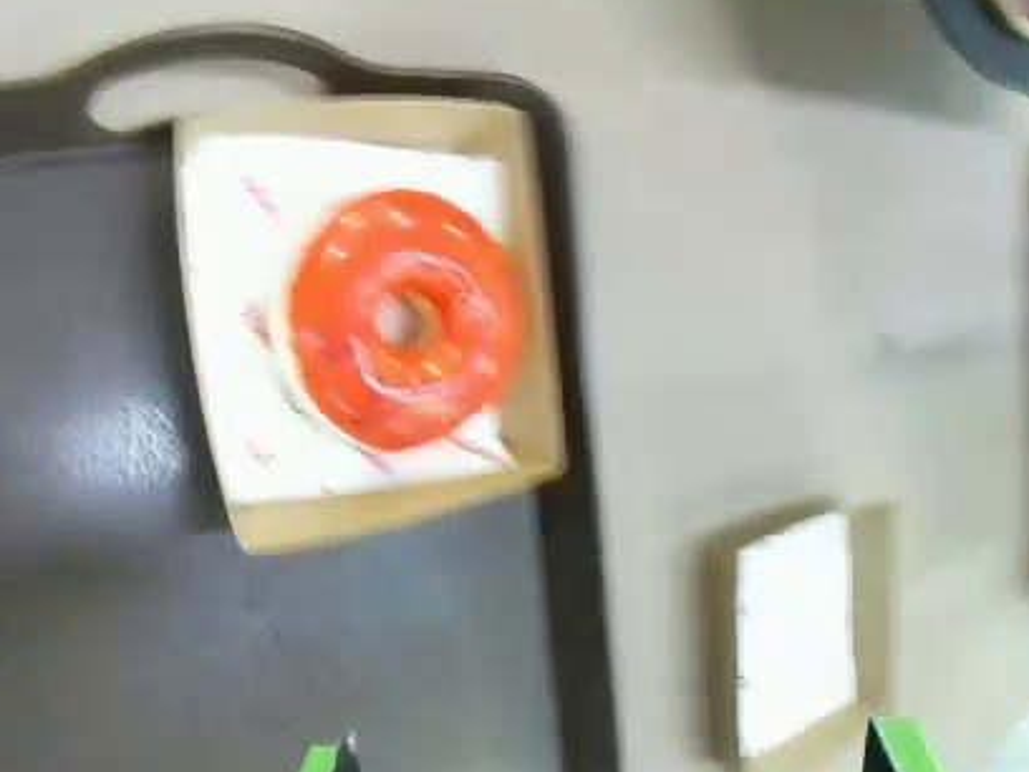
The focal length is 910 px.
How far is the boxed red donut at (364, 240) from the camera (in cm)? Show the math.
True size ≈ 15.2 cm
Edges: (347, 99), (391, 526)
Size in pixels = √((391 − 347)² + (526 − 99)²) = 429 px
Distance = focal length × true size / size in pixels = 910 × 15.2 / 429 = 32.2 cm
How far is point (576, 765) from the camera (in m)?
0.412
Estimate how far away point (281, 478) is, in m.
0.313
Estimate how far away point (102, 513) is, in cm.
28.3
